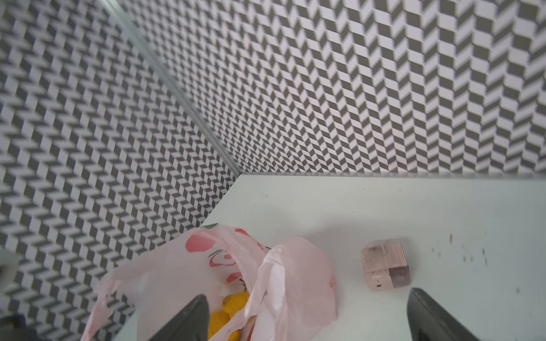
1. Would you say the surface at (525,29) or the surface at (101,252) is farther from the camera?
The surface at (101,252), I'd say.
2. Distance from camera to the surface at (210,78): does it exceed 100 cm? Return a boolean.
false
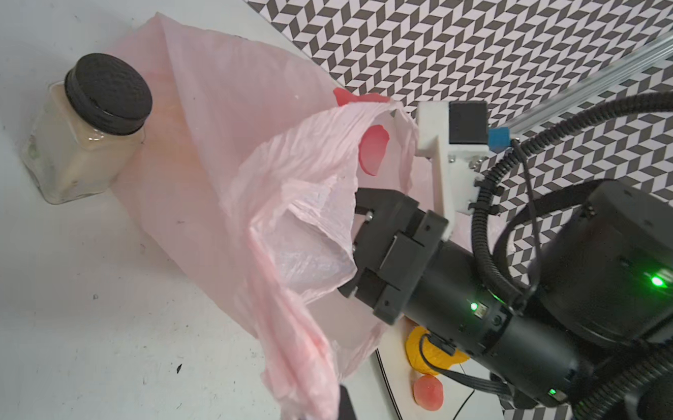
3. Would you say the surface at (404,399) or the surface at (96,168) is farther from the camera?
The surface at (404,399), I'd say.
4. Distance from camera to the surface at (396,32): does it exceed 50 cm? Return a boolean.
true
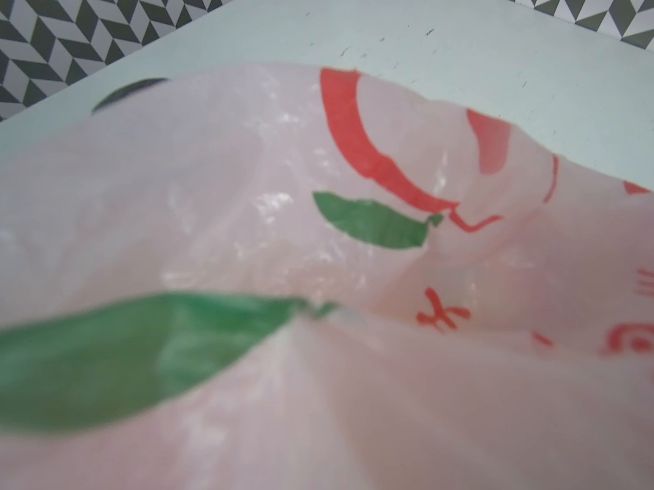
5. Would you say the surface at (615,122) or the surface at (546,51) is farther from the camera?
The surface at (546,51), I'd say.
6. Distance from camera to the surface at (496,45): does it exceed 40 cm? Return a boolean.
false
